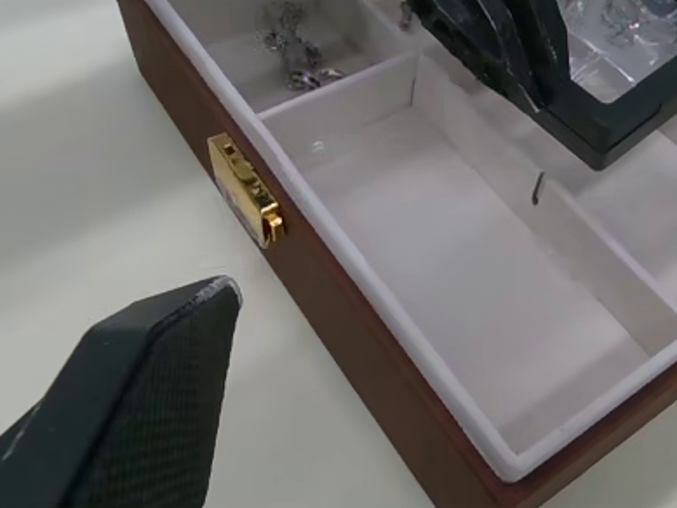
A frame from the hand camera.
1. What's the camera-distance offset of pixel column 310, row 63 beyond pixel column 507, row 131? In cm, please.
approximately 5 cm
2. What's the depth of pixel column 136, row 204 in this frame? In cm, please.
approximately 26 cm
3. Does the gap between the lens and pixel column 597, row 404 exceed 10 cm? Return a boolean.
true
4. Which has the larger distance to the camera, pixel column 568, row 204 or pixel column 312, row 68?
pixel column 312, row 68
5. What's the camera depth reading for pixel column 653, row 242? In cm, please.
approximately 24 cm
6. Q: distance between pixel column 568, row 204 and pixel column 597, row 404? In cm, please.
approximately 9 cm
